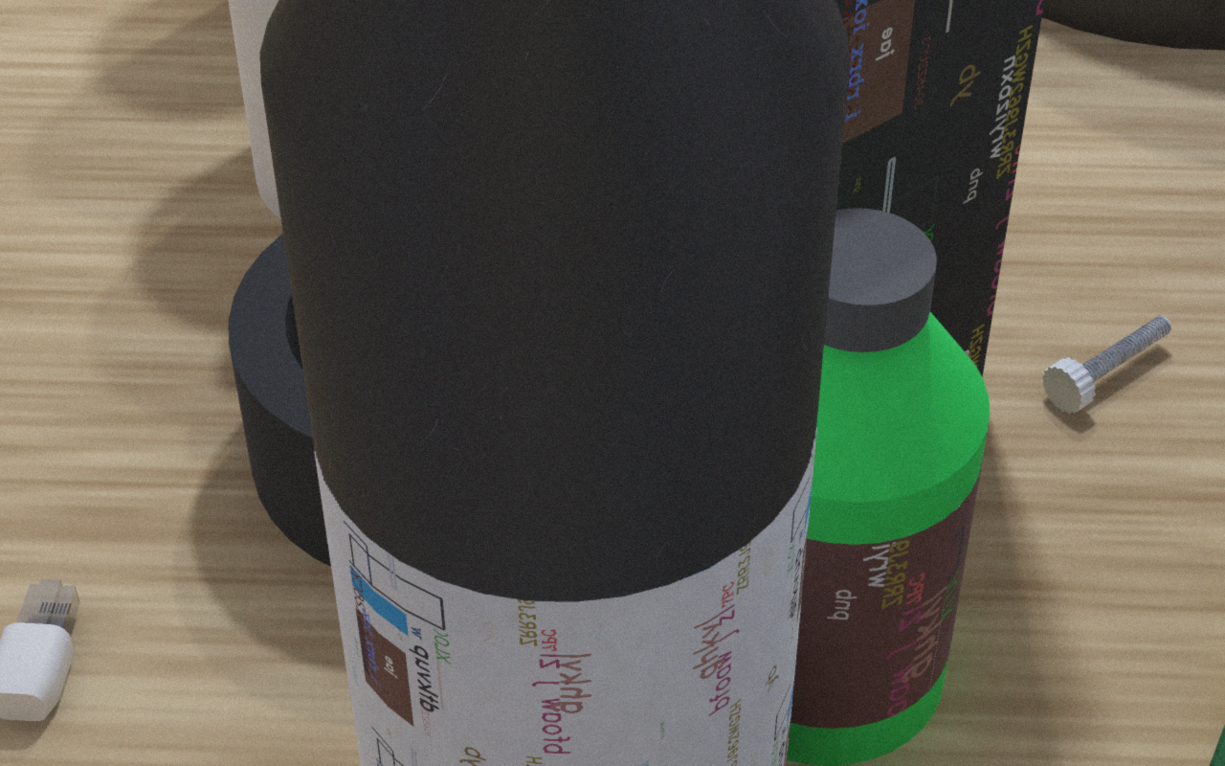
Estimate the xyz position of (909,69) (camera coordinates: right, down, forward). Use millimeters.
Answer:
(68, -71, 486)

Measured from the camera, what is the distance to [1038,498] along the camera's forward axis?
56.7 centimetres

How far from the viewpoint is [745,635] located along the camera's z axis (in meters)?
0.37

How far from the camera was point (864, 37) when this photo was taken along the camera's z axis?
468mm

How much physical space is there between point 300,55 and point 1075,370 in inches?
13.03

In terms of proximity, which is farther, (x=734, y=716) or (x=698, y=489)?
(x=734, y=716)

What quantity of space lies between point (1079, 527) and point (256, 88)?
0.26 m

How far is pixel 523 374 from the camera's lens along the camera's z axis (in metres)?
0.31

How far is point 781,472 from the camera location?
0.35 meters

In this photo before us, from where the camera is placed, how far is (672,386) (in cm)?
31.3

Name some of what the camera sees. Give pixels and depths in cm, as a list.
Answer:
- plug (37, 651): 51.4 cm

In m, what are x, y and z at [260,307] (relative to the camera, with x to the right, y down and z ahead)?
(-0.091, -0.019, 0.551)

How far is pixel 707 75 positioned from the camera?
0.945ft

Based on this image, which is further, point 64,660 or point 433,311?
point 64,660

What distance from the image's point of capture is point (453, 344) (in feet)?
1.00

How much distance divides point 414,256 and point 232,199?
1.227 ft

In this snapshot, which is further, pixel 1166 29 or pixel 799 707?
pixel 1166 29

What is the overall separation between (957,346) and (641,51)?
195 mm
